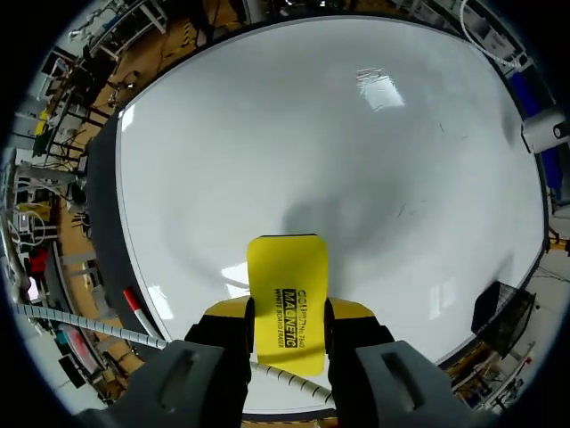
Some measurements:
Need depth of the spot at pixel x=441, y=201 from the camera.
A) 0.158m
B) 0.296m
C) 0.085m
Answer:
A
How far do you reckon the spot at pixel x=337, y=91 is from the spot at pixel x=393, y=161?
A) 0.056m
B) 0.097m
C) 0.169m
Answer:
B
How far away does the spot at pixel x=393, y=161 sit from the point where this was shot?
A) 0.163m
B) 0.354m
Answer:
A
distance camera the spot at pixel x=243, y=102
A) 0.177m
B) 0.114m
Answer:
A
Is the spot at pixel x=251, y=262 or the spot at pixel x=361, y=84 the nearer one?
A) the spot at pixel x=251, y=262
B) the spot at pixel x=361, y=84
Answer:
A
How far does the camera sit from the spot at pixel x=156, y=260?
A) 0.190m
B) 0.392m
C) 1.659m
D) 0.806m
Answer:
A
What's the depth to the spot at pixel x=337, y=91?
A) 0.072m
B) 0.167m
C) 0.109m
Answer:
B
